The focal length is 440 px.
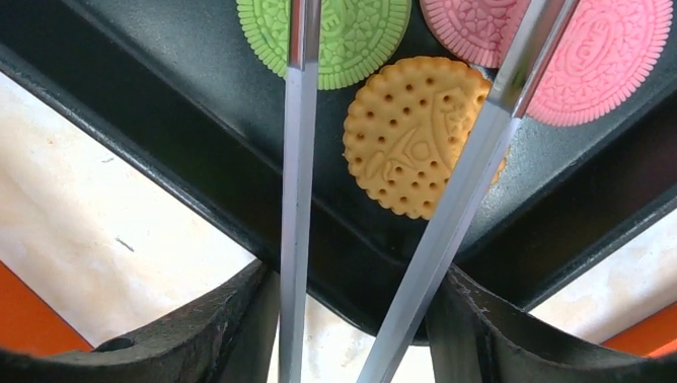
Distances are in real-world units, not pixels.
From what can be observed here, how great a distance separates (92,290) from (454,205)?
14.4cm

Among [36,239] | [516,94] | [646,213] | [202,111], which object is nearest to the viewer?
[516,94]

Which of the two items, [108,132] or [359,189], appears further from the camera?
[359,189]

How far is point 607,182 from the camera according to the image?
126 mm

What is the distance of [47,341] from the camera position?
16.9 cm

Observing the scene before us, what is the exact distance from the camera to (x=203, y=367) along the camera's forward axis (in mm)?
74

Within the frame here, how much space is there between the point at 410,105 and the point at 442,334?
0.062m

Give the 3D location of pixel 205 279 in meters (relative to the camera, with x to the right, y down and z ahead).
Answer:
(-0.049, 0.033, 0.165)

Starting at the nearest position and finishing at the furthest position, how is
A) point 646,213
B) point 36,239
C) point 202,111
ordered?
point 646,213 → point 202,111 → point 36,239

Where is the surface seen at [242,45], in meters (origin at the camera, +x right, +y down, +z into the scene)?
(-0.027, -0.042, 0.127)

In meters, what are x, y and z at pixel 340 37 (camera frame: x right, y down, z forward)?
(0.001, -0.040, 0.116)

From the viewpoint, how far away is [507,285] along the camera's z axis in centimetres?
13.7

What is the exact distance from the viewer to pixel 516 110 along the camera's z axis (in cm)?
9.1

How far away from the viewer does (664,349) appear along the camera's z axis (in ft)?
0.493

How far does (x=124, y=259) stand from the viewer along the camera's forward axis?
164mm

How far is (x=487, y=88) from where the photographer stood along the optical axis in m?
0.117

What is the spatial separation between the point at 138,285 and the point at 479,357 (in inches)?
5.36

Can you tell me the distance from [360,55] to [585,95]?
62 millimetres

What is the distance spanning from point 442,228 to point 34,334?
15.6 centimetres

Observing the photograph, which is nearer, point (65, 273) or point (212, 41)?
point (212, 41)

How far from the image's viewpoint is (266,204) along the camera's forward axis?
0.445 feet

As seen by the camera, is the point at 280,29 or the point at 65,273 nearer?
the point at 280,29

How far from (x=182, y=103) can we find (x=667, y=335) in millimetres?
184
